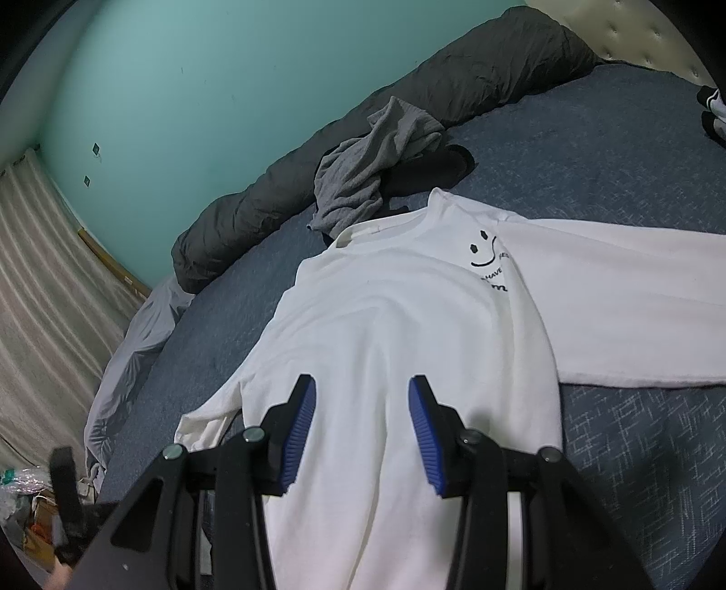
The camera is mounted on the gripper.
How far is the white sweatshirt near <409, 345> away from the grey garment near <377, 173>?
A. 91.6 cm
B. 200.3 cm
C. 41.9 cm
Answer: C.
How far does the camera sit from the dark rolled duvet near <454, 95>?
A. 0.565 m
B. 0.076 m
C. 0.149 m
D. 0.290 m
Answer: A.
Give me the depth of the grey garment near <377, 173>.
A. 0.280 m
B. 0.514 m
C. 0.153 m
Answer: B.
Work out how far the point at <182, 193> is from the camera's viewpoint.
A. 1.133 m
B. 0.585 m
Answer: A.
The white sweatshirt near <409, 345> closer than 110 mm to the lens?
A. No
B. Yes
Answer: A.
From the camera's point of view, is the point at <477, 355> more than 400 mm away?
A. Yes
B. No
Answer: B.
